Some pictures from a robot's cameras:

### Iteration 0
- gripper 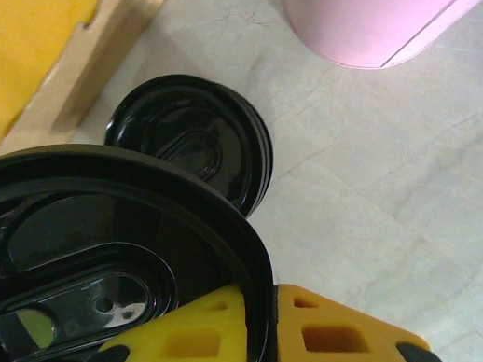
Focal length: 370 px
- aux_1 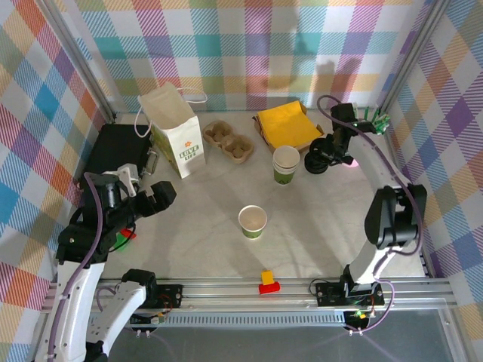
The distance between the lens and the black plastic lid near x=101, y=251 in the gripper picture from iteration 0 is 102 millimeters.
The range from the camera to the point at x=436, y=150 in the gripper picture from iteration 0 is 215 millimeters.

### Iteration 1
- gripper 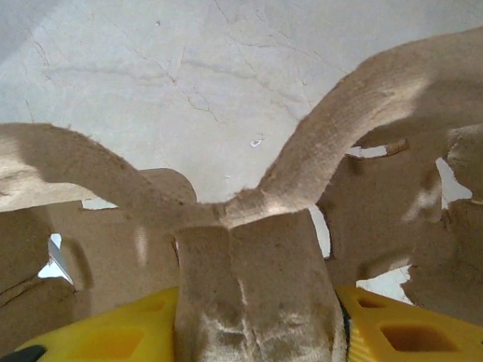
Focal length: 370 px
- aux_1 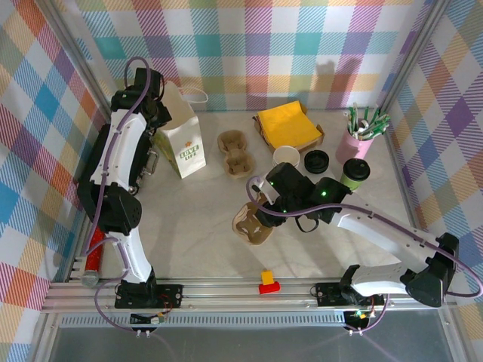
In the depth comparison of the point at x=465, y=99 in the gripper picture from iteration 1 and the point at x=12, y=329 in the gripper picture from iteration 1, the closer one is the point at x=465, y=99 in the gripper picture from iteration 1.
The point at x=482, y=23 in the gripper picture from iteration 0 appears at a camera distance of 206 millimeters.
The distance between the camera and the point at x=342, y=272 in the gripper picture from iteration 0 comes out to 229 millimeters.
